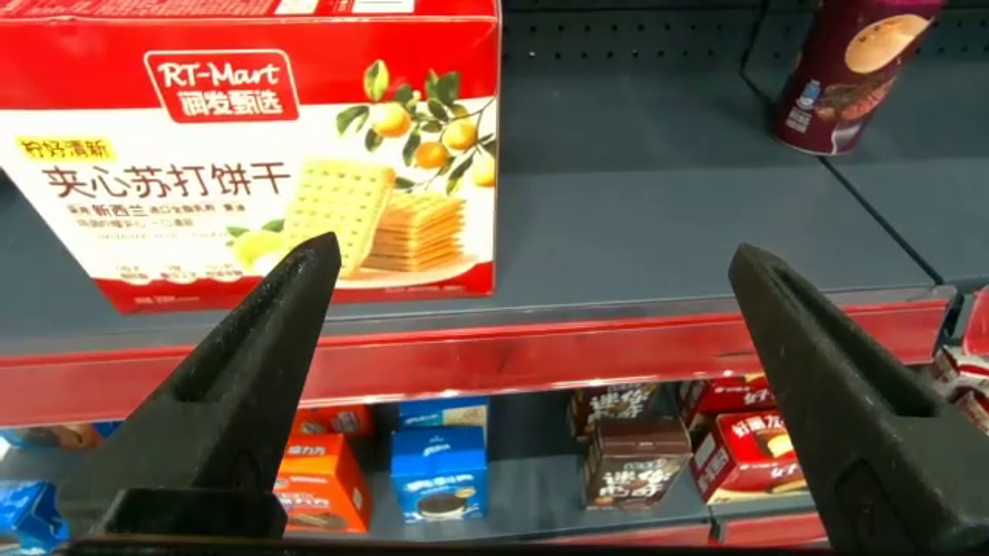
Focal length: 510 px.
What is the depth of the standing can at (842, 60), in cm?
34.4
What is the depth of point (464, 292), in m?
0.26
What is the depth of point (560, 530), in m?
0.56
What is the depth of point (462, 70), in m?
0.18
